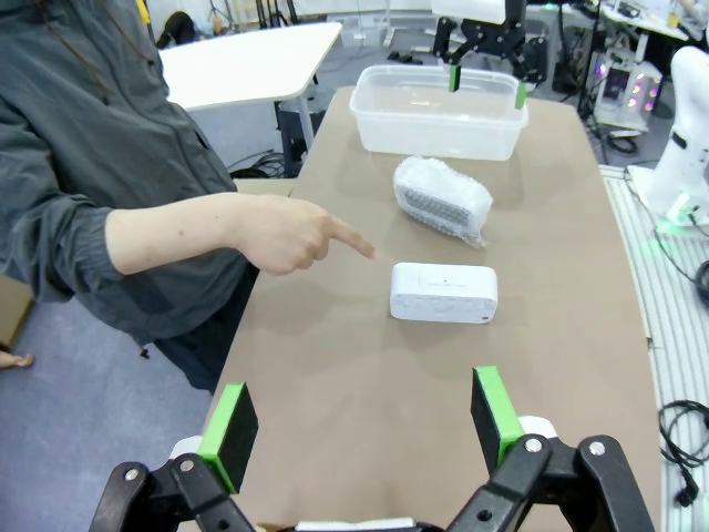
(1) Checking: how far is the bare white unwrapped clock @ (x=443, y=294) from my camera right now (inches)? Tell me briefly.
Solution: Close to 18.9 inches.
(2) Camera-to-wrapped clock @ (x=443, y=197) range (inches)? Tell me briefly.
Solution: Depth: 22.5 inches.
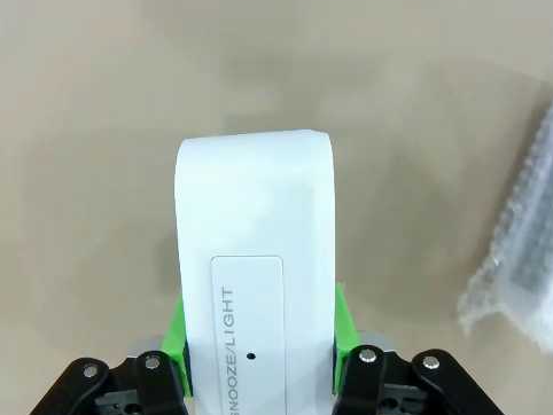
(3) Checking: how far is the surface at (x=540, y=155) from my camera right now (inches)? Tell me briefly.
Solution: Close to 7.9 inches.
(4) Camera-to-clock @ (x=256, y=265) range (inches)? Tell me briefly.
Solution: Depth: 4.3 inches.
